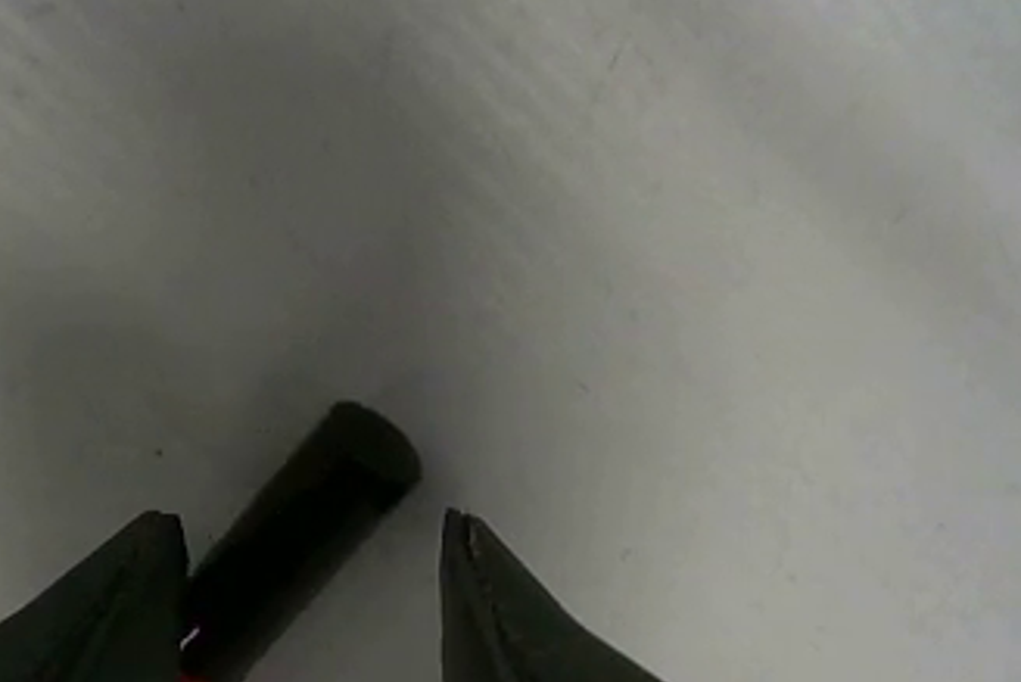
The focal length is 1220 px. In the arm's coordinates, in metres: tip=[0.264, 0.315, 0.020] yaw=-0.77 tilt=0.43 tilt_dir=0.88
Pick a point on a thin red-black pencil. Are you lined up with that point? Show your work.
Thin red-black pencil: at (303, 524)
Going straight down, the gripper lands at: (310, 543)
Error right in the picture ≈ -0.001 m
Error up in the picture ≈ 0.003 m
Picture right, in the arm's axes = (cos(yaw), sin(yaw)) = (cos(-0.77), sin(-0.77)) = (0.718, -0.696)
Picture up, in the arm's axes = (-sin(yaw), cos(yaw)) = (0.696, 0.718)
Move = error right × picture right + error up × picture up = -0.001 × (0.718, -0.696) + 0.003 × (0.696, 0.718) = (0.001, 0.003) m
Goal = tip + move = (0.264, 0.315) + (0.001, 0.003) = (0.265, 0.318) m
Distance to move = √(0.001² + 0.003²) = 0.003 m
Lined up (within 0.02 m)? 0.003 < 0.02, so yes
